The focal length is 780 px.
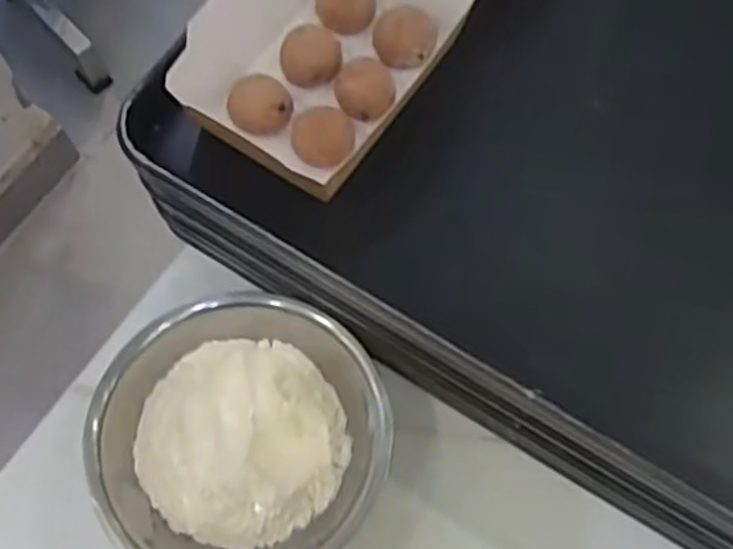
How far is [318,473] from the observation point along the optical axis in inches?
19.86

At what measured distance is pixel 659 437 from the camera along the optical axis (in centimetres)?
56.3

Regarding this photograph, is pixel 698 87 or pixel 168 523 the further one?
pixel 698 87

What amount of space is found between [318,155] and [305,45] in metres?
0.08

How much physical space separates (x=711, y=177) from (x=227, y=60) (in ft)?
1.15

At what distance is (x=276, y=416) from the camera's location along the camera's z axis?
1.678ft

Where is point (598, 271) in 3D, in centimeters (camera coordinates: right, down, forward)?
(17.8, -0.1, 60.1)

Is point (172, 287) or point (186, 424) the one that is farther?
point (172, 287)

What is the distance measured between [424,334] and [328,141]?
0.447 feet

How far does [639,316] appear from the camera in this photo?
1.934 ft

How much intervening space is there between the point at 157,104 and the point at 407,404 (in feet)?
0.82

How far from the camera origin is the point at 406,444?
1.697 feet

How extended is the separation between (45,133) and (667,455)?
1.30 metres

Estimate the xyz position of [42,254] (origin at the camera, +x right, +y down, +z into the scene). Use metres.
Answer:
(-0.651, -0.038, 1.591)

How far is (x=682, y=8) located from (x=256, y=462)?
1.421 feet

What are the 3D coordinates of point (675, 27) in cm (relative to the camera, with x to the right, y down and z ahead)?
(22.1, -17.5, 57.4)

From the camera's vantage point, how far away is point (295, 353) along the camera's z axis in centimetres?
52.4

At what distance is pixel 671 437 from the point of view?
559 mm

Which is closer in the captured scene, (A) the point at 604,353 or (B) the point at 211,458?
(B) the point at 211,458

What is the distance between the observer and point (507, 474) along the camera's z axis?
50.9cm

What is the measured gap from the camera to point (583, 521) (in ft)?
1.62
